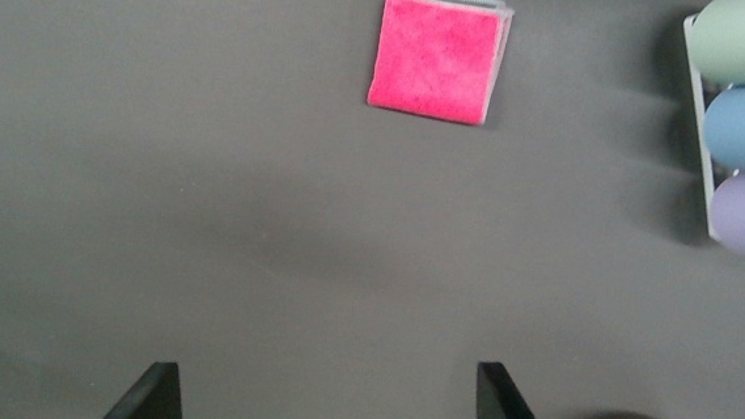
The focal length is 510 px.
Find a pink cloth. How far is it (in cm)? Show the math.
Position in the image: (439, 56)
Edges: (379, 43), (499, 65)
Span in pixels = √((499 − 379)² + (65 − 43)²) = 122 px
True span ≈ 12.0 cm
Distance from the camera = focal length × true span ÷ span in pixels = 510 × 12.0 ÷ 122 = 50.2 cm
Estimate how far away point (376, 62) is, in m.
0.514
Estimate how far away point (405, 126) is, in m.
0.538
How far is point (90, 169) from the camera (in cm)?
60.7
